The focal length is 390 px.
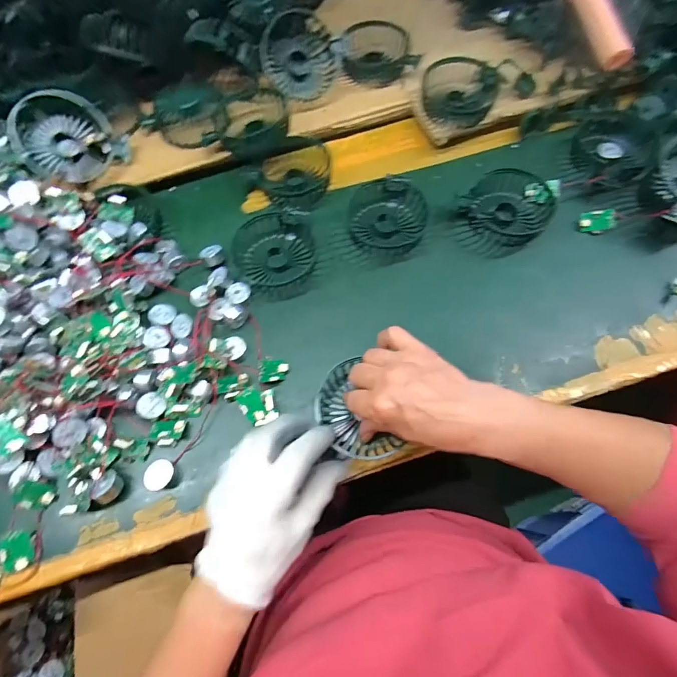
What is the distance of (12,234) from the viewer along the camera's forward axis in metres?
0.361

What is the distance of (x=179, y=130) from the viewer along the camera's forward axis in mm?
469

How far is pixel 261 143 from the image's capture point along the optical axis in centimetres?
46.7

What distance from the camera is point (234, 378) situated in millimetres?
368

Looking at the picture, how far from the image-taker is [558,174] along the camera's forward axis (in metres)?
0.475

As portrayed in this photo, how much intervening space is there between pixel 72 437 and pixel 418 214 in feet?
1.333

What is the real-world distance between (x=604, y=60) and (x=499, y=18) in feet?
0.581

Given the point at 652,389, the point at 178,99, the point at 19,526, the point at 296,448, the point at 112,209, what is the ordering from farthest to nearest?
the point at 652,389 → the point at 178,99 → the point at 112,209 → the point at 19,526 → the point at 296,448

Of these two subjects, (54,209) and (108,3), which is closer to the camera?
(54,209)

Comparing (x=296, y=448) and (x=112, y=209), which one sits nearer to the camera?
(x=296, y=448)

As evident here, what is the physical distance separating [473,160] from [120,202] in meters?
0.419

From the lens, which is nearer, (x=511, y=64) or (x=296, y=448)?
(x=296, y=448)

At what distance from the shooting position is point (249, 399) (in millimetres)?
352

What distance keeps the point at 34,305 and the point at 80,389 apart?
0.118 meters

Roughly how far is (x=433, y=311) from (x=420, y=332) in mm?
32

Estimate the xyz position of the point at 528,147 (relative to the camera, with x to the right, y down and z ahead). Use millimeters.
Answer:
(240, -242, 493)

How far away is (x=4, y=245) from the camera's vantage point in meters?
0.361

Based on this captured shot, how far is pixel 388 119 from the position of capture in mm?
494

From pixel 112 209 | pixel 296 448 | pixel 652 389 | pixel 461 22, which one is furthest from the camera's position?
pixel 652 389

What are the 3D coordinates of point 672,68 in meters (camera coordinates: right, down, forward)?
(0.445, -0.360, 0.519)

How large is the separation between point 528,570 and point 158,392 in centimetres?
33.0

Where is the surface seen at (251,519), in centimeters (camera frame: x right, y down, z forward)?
(-5.9, 12.3, 26.5)

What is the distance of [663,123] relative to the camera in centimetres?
48.5
